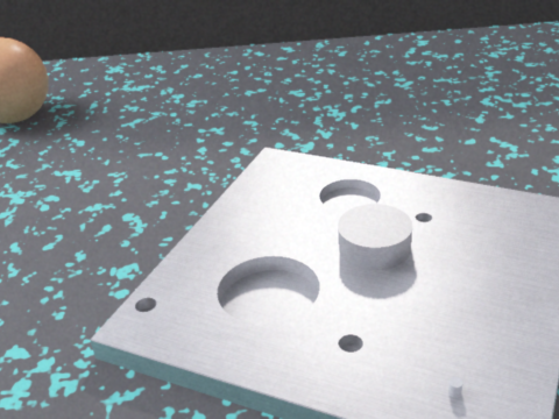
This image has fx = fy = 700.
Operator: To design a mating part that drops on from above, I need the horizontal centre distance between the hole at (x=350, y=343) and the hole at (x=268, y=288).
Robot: About 5.8 centimetres
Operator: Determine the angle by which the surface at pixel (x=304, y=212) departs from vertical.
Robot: About 90°
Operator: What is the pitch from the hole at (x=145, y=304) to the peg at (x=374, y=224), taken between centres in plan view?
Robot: About 12.7 centimetres
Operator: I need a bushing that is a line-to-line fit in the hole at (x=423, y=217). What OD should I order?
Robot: About 1.0 centimetres
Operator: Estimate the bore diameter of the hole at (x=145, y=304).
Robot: About 1.1 centimetres
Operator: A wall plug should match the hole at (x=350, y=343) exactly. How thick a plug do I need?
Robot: About 1.2 centimetres
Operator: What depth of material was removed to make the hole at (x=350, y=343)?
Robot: About 0.6 centimetres
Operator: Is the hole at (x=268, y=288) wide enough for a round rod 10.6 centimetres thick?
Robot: No
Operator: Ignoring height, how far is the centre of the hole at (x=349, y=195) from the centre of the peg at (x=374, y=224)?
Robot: About 5.4 centimetres
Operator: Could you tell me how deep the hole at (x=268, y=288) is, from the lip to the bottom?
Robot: About 1.0 centimetres
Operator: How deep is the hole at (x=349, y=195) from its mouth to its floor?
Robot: About 0.7 centimetres
